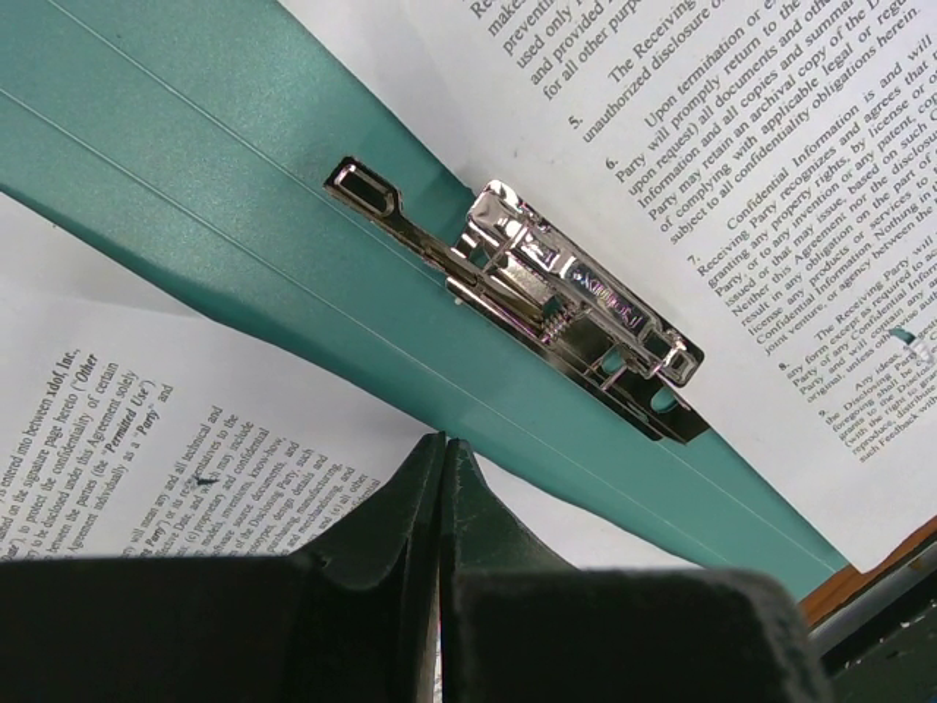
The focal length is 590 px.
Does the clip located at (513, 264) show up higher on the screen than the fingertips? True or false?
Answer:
True.
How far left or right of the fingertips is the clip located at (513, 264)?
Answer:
1.9 cm right.
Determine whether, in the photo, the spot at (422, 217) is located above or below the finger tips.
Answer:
Above.
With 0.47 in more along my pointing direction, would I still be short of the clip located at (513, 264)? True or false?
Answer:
True.
